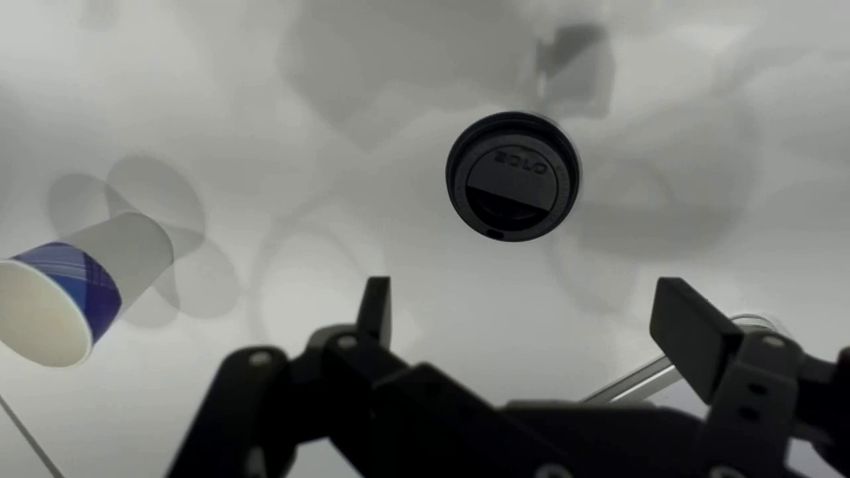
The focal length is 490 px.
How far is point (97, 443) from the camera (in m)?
0.484
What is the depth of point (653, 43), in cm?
25.4
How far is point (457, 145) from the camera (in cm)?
29.1
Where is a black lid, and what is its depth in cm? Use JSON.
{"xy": [512, 166], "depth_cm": 28.5}
